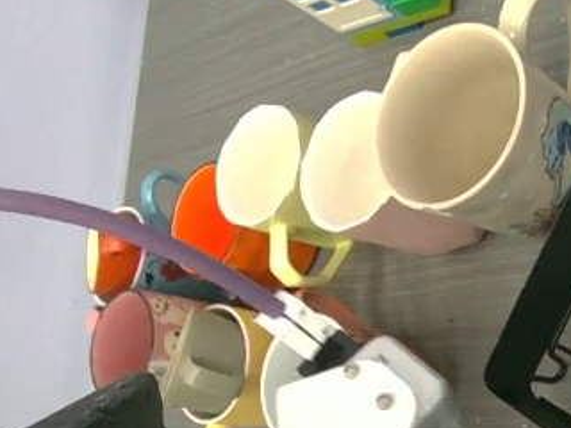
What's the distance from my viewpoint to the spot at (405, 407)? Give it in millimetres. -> 240 millimetres
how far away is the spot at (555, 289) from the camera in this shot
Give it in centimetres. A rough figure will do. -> 40 centimetres
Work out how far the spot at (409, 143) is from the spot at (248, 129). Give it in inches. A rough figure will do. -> 6 inches
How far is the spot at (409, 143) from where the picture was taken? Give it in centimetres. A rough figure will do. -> 41 centimetres
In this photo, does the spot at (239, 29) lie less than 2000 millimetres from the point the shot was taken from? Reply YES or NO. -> YES
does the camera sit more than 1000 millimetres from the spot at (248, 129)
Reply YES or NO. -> NO
